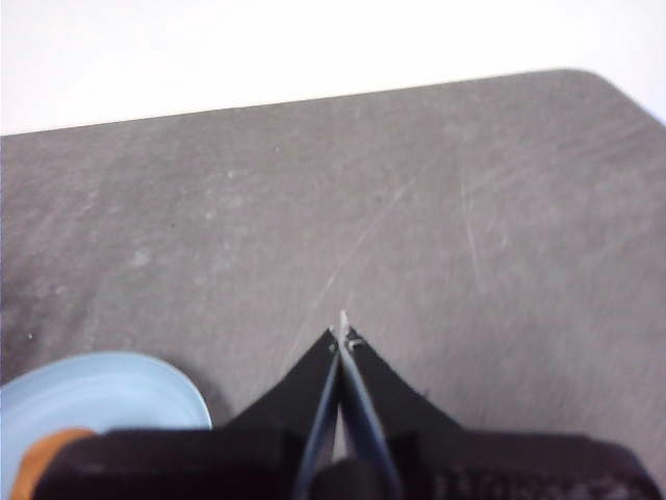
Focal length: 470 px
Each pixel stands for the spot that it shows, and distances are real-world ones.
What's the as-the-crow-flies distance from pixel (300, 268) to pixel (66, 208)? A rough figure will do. 308 millimeters
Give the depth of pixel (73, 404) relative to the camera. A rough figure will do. 339 millimeters
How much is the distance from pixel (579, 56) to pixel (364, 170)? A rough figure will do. 419 millimeters
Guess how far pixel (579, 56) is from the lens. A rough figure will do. 716 millimeters
